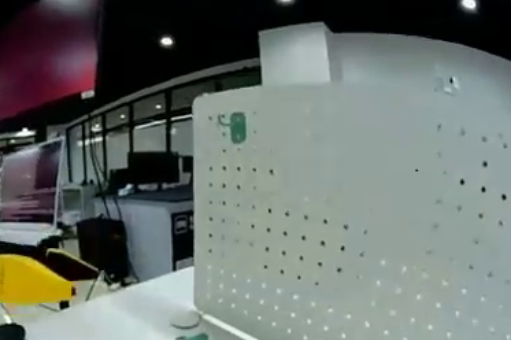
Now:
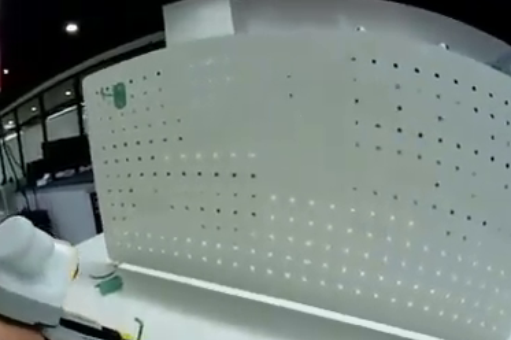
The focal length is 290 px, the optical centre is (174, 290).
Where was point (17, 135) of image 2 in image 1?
[102, 139]
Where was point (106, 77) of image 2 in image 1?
[224, 102]
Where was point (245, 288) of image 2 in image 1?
out of view
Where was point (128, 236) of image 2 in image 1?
[222, 290]
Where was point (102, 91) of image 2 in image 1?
[217, 117]
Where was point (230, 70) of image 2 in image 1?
[378, 128]
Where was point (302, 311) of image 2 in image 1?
out of view
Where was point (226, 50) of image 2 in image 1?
[375, 102]
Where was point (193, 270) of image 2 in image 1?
out of view
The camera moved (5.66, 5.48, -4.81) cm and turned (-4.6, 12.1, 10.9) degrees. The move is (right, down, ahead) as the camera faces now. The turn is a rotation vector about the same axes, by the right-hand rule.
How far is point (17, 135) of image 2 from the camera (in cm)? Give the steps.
In image 1: (102, 139)
Lens distortion: too large to triangulate
Depth: about 428.4 cm
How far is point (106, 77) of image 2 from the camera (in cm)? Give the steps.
In image 1: (224, 102)
Lens distortion: too large to triangulate
Depth: about 36.6 cm
